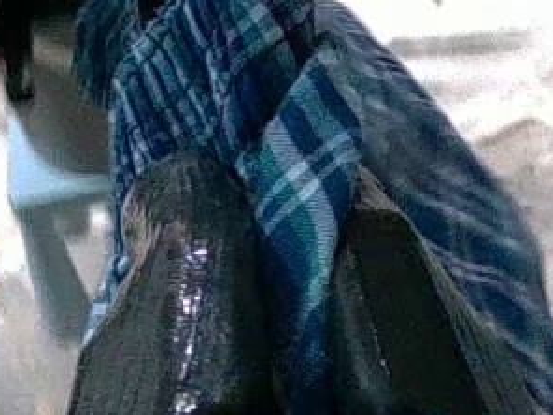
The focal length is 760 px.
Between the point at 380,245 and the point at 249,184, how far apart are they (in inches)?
0.66

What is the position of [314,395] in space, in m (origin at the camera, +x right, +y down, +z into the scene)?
(0.003, 0.016, 0.065)

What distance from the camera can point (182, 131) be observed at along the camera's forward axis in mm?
99

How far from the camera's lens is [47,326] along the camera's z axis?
114.5 cm

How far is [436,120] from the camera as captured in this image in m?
0.131

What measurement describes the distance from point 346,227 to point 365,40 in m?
0.058

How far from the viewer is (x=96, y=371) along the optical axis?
0.061 meters

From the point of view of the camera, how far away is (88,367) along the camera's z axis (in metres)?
0.062

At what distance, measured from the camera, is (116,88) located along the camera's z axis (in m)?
0.116

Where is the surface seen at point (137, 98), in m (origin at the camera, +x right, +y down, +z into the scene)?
(-0.020, -0.016, 0.108)

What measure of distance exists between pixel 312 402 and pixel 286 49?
42 millimetres

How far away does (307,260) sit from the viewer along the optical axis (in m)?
0.069

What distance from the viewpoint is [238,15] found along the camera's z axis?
0.287 feet

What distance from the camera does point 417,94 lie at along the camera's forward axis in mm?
129

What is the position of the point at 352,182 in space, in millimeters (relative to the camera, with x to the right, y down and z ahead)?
(7, -2, 73)

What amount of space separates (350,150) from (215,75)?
0.077 ft
